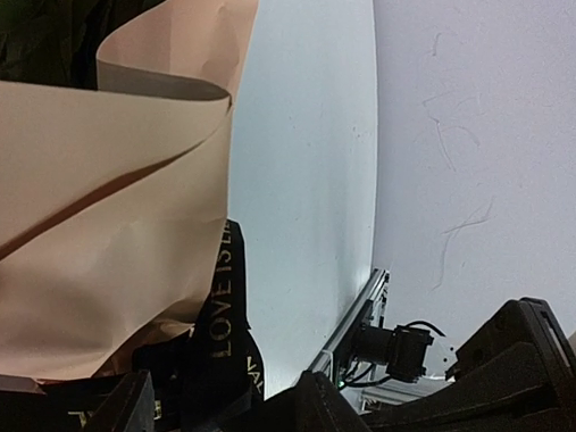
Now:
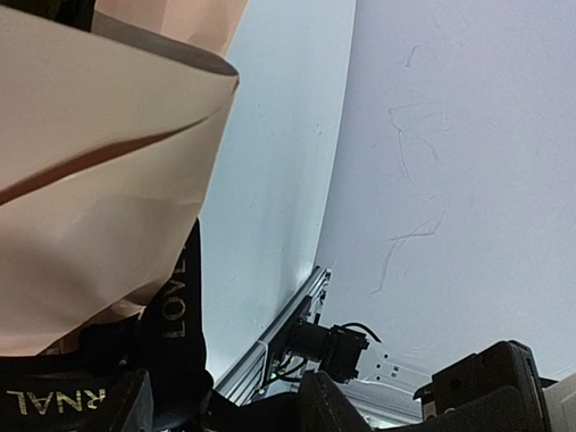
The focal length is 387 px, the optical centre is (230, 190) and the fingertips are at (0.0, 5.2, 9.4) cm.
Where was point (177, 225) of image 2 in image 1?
[203, 243]
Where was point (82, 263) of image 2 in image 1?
[110, 288]
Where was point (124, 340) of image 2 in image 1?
[174, 356]
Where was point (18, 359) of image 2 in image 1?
[79, 382]
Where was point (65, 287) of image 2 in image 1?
[98, 311]
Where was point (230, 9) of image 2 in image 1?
[237, 32]
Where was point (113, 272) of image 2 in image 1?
[142, 294]
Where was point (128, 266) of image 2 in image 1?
[158, 287]
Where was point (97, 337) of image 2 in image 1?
[148, 356]
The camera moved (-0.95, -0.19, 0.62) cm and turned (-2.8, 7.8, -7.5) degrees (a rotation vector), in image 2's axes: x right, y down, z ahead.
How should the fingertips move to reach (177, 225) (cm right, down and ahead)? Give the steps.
Same point in image 1: (203, 243)
Lens distortion: small
Corrected for the turn = (203, 243) rotated by (2.8, -7.8, 7.5) degrees = (144, 217)
Shift in x = 144 - 177 = -33 px
Pixels from centre = 144 - 230 = -86 px
Depth = (focal length · move right - pixels from centre · move ahead) / shift = (387 · (-0.95) - (-86) · 0.62) / (-33) = (-367.65 - (-53.32)) / (-33) = -314.33 / (-33) = 9.5 cm
Right of the camera = (x - centre x) · depth / focal length = (177 - 230) · 9.5 / 387 = -1.3 cm
Down from the camera = (y - centre y) · depth / focal length = (225 - 190) · 9.5 / 387 = 0.9 cm
From the fingertips = (right, down, depth) - fingertips = (-1.3, 0.9, 9.5) - (0.0, 5.2, 9.4) = (-1.3, -4.3, 0.1) cm
If I closed now, would that point be between the fingertips? no
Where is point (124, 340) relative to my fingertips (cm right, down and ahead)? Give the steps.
Same point in image 1: (174, 356)
Lens distortion: noticeable, but triangulation still works here
Corrected for the turn = (174, 356) rotated by (2.8, -7.8, 7.5) degrees = (100, 327)
Shift in x = 100 - 124 = -24 px
Pixels from centre = 100 - 230 = -130 px
Depth = (focal length · move right - pixels from centre · move ahead) / shift = (387 · (-0.95) - (-130) · 0.62) / (-24) = (-367.65 - (-80.6)) / (-24) = -287.05 / (-24) = 12.0 cm
Right of the camera ≈ -3.5 cm
Down from the camera ≈ 5.0 cm
From the fingertips = (right, down, depth) - fingertips = (-3.5, 5.0, 12.0) - (0.0, 5.2, 9.4) = (-3.5, -0.2, 2.6) cm
If I closed now, would that point be between the fingertips? no
